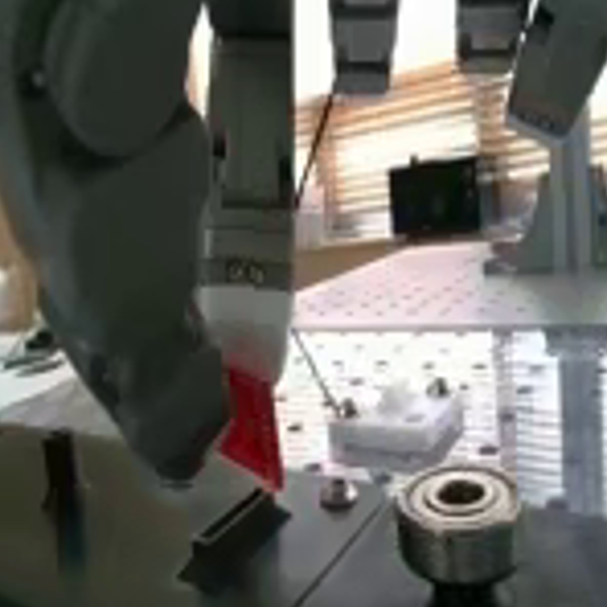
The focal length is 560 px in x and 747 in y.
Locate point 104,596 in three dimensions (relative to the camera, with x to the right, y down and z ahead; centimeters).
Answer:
(-4.4, 4.8, 12.6)

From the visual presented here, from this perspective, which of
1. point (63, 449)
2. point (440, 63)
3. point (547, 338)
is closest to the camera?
point (63, 449)

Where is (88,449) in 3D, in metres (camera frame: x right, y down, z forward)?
(-0.078, 0.040, 0.209)

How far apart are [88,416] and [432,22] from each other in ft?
9.025

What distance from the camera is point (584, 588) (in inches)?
4.04

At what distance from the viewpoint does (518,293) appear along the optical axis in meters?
0.389

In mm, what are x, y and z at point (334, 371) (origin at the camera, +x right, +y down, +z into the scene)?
(15, 25, 281)

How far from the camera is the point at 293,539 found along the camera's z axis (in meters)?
0.134

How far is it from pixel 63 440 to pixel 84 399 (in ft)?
0.473

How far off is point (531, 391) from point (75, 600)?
0.167 metres

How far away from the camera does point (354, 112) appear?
9.975 feet

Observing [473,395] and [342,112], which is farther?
[342,112]

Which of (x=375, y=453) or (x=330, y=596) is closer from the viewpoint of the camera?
(x=330, y=596)

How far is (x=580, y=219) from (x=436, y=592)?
40.1cm

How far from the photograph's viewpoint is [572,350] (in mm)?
253

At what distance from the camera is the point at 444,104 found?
8.827 feet

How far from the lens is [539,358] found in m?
0.249

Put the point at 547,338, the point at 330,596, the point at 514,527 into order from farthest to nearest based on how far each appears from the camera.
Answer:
the point at 547,338 > the point at 330,596 > the point at 514,527

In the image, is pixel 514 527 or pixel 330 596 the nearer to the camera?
pixel 514 527

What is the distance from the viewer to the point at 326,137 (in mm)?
3188

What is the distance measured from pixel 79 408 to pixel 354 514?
20.0 cm

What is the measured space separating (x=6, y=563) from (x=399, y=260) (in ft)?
1.791

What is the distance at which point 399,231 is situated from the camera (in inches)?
105.80
